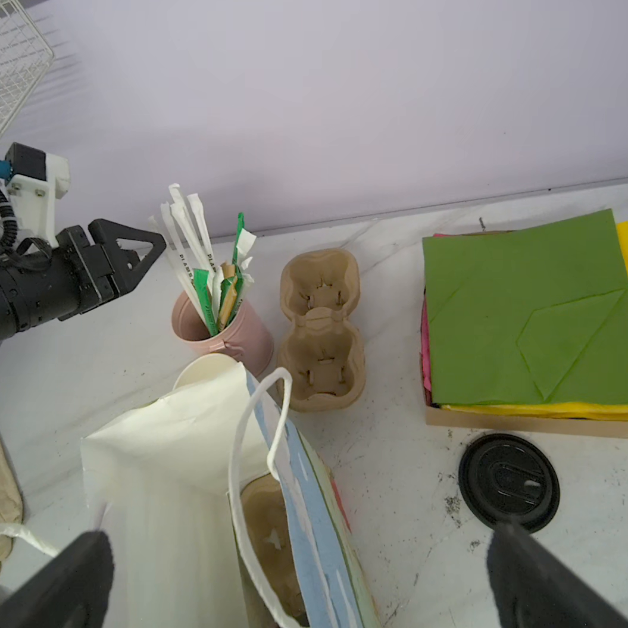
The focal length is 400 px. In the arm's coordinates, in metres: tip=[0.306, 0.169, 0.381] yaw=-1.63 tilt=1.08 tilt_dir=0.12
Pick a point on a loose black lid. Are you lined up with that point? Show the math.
Loose black lid: at (508, 484)
Spot straight below the gripper: (412, 589)
Offset right in the picture ≈ 0.106 m
Offset up in the picture ≈ 0.078 m
Picture right, in the arm's axes = (cos(yaw), sin(yaw)) = (cos(-1.63), sin(-1.63)) = (-0.059, -0.998)
Picture up, in the arm's axes = (-sin(yaw), cos(yaw)) = (0.998, -0.059)
Move = offset right * picture right + offset up * picture up = 0.106 * (-0.059, -0.998) + 0.078 * (0.998, -0.059) = (0.072, -0.110) m
Target = tip + move = (0.306, 0.169) + (0.072, -0.110) = (0.378, 0.059) m
Distance to move = sqrt(0.072^2 + (-0.110)^2) = 0.131 m
Lined up (within 0.02 m)? 0.131 >= 0.02, so no
